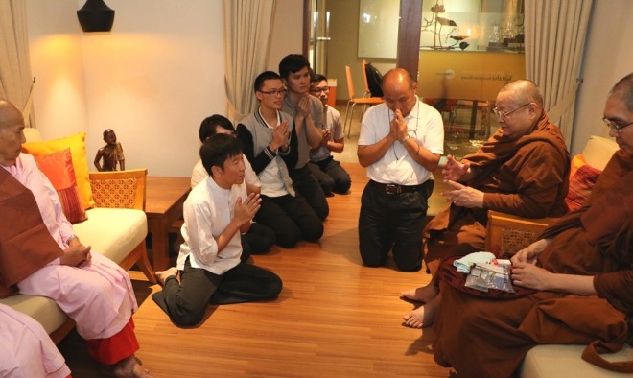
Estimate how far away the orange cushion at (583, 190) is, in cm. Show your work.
Edge pixels: (591, 166), (568, 210)
Actual size ≈ 26.2 cm
Apparent size = √((591 - 568)² + (210 - 166)²) = 50 px
Focal length ≈ 590 px
Depth = focal length · actual size / apparent size = 590 · 26.2 / 50 = 309.2 cm
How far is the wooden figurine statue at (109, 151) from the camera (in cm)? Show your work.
Edge pixels: (109, 128), (109, 171)
Actual size ≈ 28.4 cm
Apparent size = 171 - 128 = 43 px
Depth = focal length · actual size / apparent size = 590 · 28.4 / 43 = 389.7 cm
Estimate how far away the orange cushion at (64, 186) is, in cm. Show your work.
Edge pixels: (54, 152), (73, 224)
Actual size ≈ 39.1 cm
Apparent size = √((73 - 54)² + (224 - 152)²) = 74 px
Depth = focal length · actual size / apparent size = 590 · 39.1 / 74 = 311.7 cm
